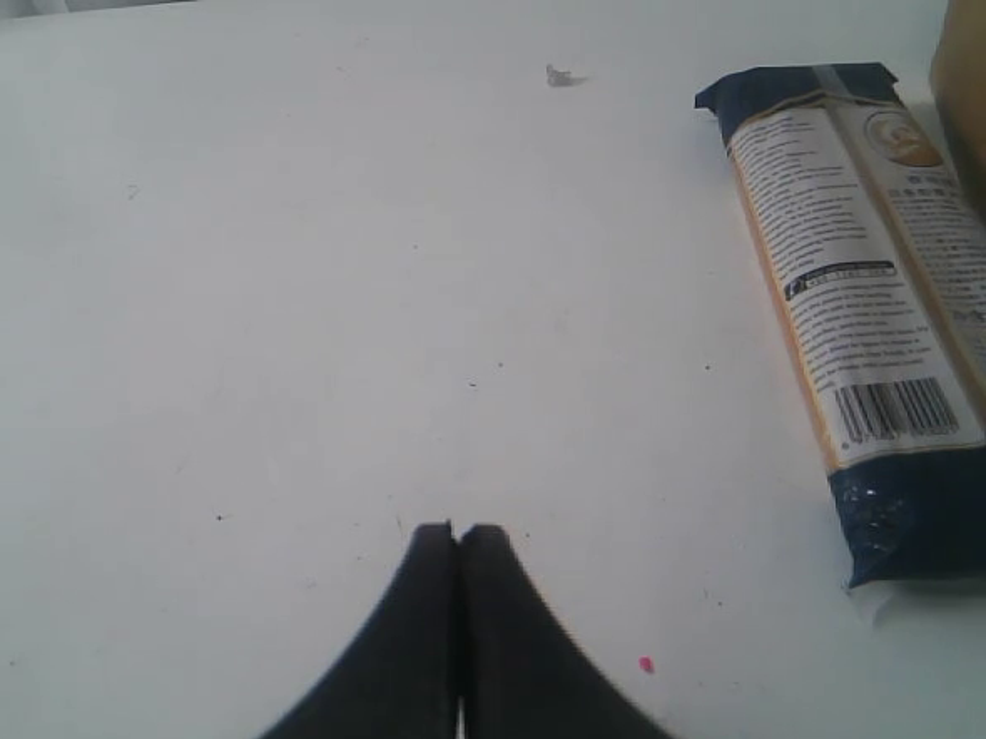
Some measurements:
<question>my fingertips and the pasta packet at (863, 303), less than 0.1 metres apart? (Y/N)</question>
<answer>N.</answer>
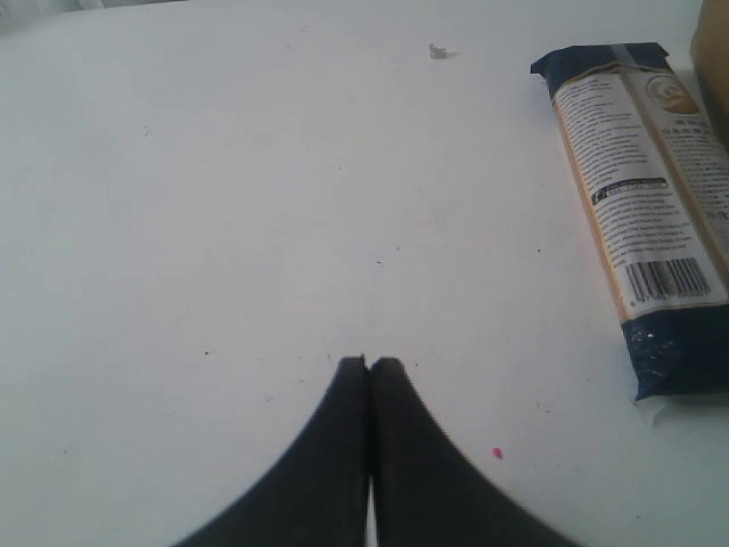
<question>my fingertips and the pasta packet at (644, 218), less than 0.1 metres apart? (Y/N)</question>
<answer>N.</answer>
